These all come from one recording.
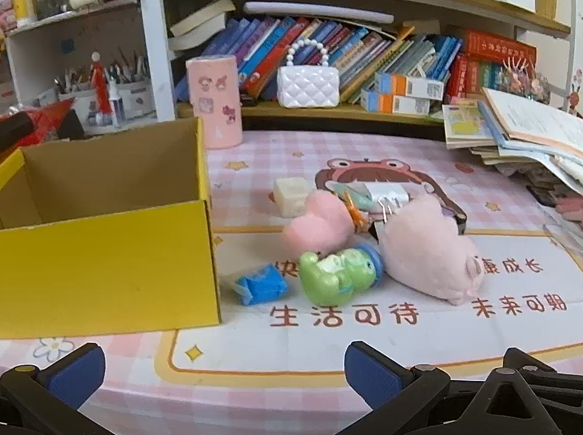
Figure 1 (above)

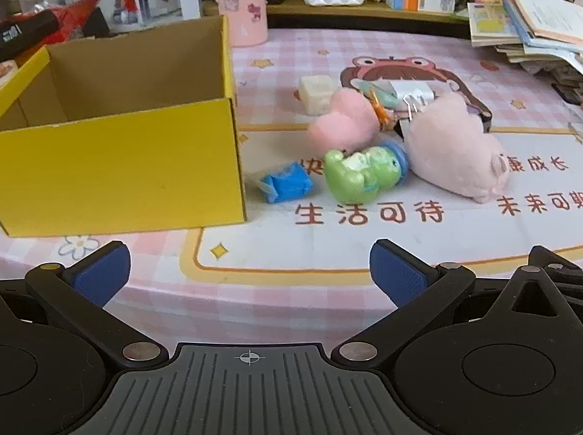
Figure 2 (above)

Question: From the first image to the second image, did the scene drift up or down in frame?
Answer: Up.

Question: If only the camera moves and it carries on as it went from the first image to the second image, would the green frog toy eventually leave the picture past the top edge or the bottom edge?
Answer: The top edge.

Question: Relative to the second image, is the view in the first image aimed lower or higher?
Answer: Higher.

